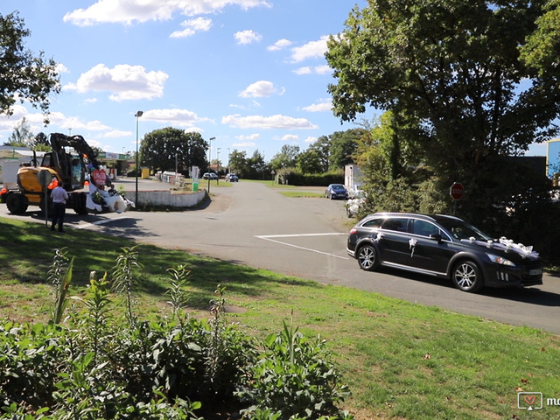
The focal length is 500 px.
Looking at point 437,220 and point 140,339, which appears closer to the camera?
point 140,339

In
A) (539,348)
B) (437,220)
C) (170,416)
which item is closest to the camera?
(170,416)

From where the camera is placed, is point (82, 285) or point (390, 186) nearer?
point (82, 285)

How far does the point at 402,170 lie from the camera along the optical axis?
79.2ft

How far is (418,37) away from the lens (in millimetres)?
16559

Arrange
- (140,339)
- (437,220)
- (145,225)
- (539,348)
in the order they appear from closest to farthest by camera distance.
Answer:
(140,339) → (539,348) → (437,220) → (145,225)

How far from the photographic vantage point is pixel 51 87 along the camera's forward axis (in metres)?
20.8

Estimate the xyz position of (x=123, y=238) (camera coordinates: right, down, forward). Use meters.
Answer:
(-5.35, 0.97, 16.94)

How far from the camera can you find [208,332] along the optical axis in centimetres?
376

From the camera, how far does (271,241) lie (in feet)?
60.8

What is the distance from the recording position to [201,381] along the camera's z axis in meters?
3.58

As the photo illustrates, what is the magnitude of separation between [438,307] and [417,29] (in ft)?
33.6

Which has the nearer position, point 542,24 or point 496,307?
point 496,307

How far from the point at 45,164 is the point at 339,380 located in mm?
23170

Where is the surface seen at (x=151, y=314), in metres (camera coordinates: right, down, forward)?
(-1.66, 1.35, 6.42)

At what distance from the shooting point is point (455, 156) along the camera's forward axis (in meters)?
17.5

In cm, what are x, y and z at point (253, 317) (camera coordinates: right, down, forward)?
(-36, 143, 669)

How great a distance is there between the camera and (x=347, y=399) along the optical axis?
4.34 metres

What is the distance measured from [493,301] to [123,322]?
8865mm

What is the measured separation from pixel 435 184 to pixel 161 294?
13703 mm

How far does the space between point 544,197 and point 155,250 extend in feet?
41.2

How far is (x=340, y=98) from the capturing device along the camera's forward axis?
18.8m

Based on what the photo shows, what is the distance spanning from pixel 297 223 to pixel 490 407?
21.6 metres
